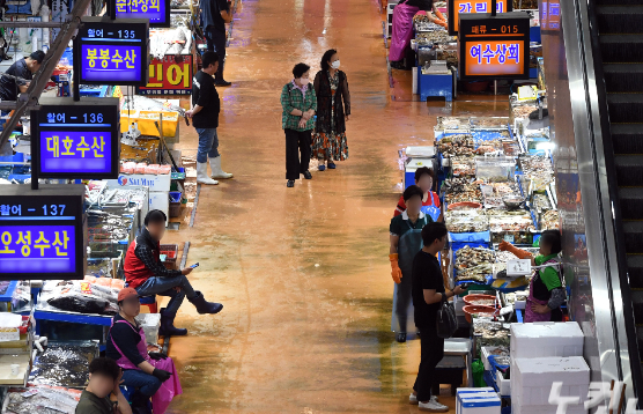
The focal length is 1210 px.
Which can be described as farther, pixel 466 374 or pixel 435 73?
pixel 435 73

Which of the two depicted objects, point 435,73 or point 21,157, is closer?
point 21,157

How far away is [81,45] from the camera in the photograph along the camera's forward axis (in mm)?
11865

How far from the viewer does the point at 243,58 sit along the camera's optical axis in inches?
859

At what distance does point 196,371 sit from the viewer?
10936 millimetres

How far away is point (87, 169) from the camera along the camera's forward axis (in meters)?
10.2

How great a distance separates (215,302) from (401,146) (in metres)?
5.79

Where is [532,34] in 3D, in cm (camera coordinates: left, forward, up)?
(-344, 1982, 282)

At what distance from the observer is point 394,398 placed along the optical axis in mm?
10464

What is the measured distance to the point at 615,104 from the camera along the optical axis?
29.2 feet

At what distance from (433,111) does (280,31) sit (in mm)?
5404

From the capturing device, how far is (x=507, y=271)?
10.4 meters

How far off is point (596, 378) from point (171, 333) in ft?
15.8

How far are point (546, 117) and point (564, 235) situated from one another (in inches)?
214

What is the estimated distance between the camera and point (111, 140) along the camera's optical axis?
10203mm

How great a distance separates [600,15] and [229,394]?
4.43 meters

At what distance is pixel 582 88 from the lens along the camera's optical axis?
8.79 m

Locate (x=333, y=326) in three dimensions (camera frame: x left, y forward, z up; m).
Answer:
(-0.12, 11.92, -1.17)

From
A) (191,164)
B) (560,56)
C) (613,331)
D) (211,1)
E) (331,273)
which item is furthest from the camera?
(211,1)

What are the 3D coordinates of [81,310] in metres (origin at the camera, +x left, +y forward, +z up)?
(2.02, 10.22, -0.87)

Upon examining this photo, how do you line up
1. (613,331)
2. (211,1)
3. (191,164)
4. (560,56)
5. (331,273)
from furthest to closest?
1. (211,1)
2. (191,164)
3. (331,273)
4. (560,56)
5. (613,331)

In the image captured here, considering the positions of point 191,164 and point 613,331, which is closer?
point 613,331

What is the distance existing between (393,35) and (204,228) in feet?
25.5
